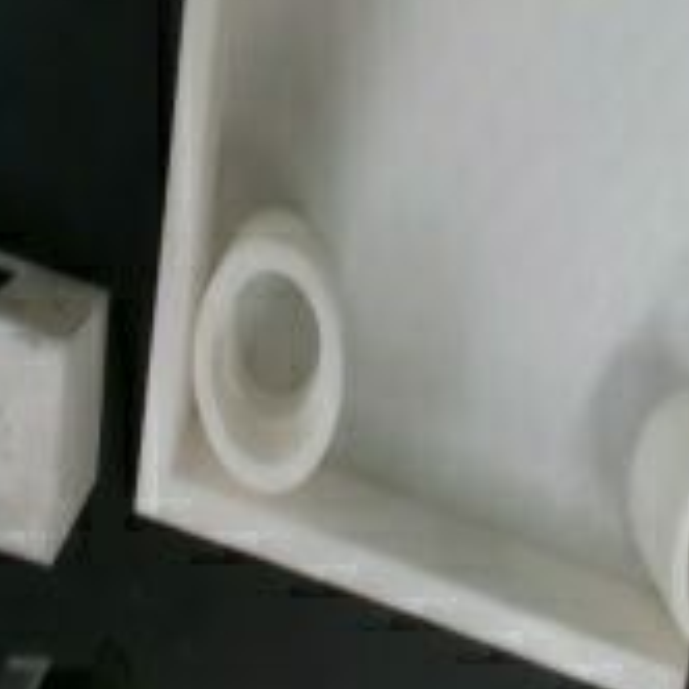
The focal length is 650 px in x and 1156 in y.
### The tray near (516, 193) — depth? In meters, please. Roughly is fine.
0.17 meters.

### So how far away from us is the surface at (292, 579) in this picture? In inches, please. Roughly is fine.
7 inches.

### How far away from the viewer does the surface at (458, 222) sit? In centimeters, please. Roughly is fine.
17 centimeters.

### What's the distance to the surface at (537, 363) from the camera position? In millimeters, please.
172 millimeters.

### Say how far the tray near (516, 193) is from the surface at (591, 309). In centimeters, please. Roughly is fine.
3 centimeters.

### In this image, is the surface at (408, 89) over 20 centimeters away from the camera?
No.

